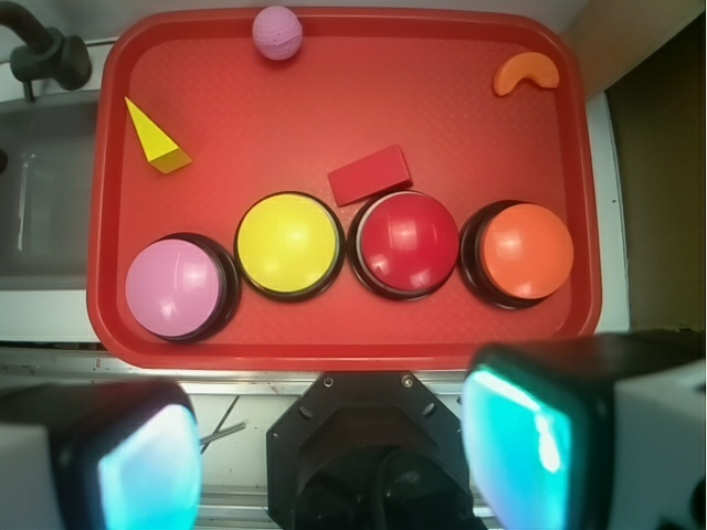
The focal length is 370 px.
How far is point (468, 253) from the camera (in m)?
0.275
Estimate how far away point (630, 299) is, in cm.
29.9
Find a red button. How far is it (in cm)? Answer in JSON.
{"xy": [407, 242], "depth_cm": 26.0}
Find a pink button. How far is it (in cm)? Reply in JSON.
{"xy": [175, 287], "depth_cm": 25.4}
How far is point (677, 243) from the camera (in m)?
0.254
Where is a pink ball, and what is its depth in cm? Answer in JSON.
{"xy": [275, 31], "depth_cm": 27.4}
